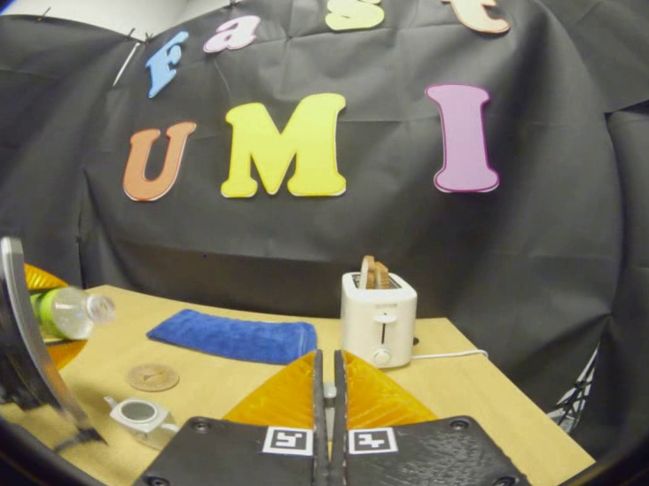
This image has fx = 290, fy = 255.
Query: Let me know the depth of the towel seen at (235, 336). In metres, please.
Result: 0.565 m
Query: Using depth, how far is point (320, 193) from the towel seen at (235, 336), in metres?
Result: 0.425 m
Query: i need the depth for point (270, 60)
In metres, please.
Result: 0.691 m
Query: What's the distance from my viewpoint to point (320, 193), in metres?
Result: 0.675 m
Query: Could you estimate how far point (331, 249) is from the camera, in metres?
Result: 0.677 m
